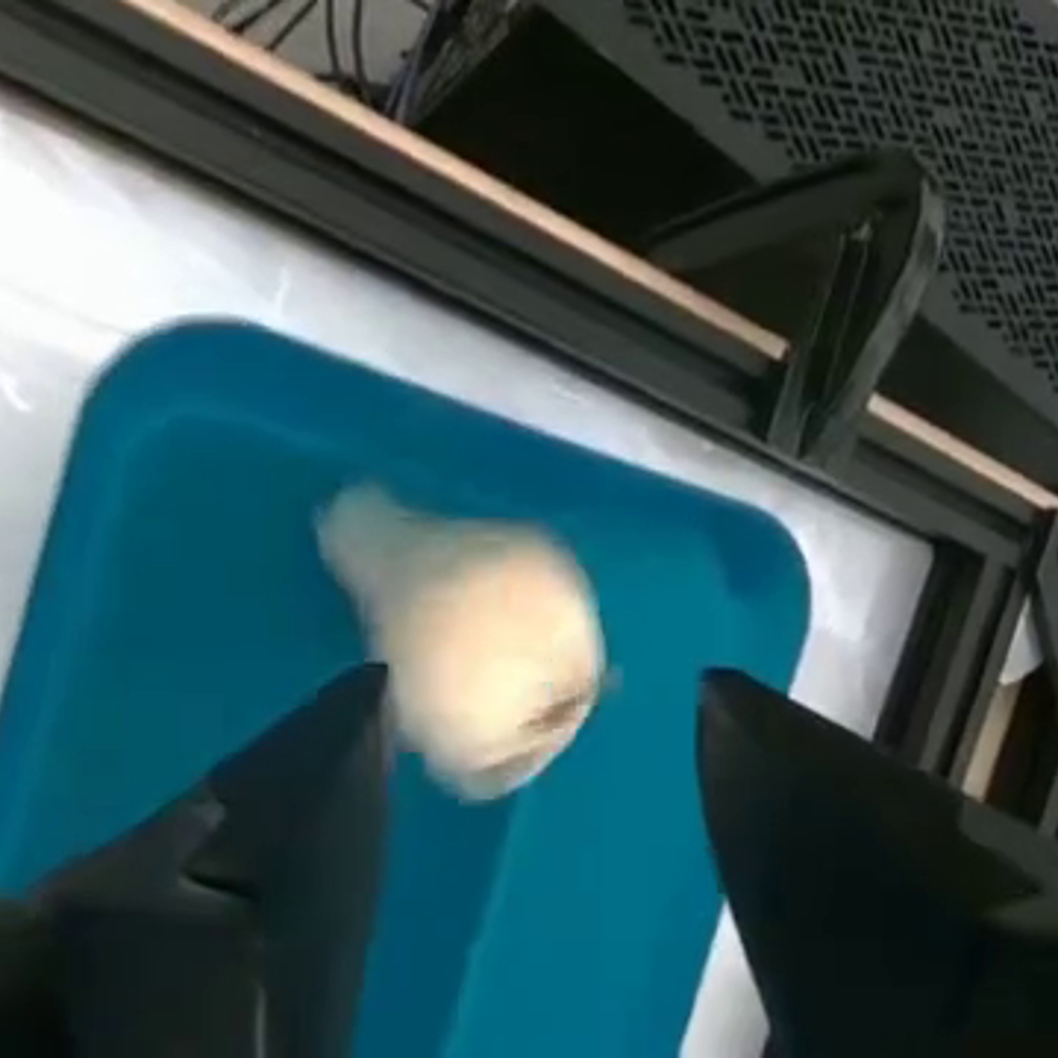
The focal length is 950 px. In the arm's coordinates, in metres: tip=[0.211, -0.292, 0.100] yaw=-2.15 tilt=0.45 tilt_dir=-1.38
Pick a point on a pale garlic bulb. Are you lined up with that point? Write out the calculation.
Pale garlic bulb: at (465, 662)
Going straight down, the gripper lands at: (354, 596)
Offset right in the picture: about 0.011 m
Offset up in the picture: about -0.008 m
Picture right, in the arm's axes = (cos(yaw), sin(yaw)) = (cos(-2.15), sin(-2.15)) = (-0.547, -0.837)
Picture up, in the arm's axes = (-sin(yaw), cos(yaw)) = (0.837, -0.547)
Move = offset right * picture right + offset up * picture up = 0.011 * (-0.547, -0.837) + (-0.008) * (0.837, -0.547) = (-0.013, -0.005) m
Goal = tip + move = (0.211, -0.292) + (-0.013, -0.005) = (0.198, -0.297) m
Length of the move = sqrt((-0.013)^2 + (-0.005)^2) = 0.014 m
Lined up (within 0.02 m)? 0.014 < 0.02, so yes
